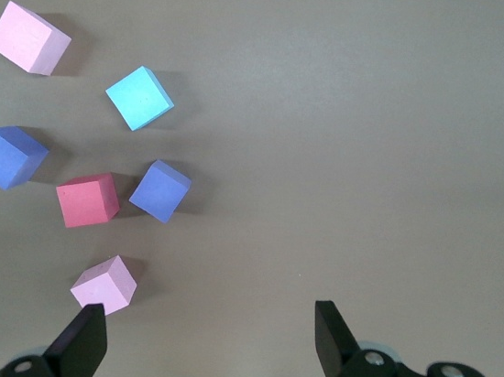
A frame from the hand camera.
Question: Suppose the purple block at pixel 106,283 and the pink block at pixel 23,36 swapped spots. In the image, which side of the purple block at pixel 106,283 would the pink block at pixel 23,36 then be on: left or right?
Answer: Right.

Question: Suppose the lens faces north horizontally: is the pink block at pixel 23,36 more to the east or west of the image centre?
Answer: West.

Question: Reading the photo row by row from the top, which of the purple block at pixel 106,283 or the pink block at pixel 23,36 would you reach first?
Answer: The pink block.

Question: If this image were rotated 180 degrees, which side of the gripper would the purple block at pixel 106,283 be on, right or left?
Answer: Right.

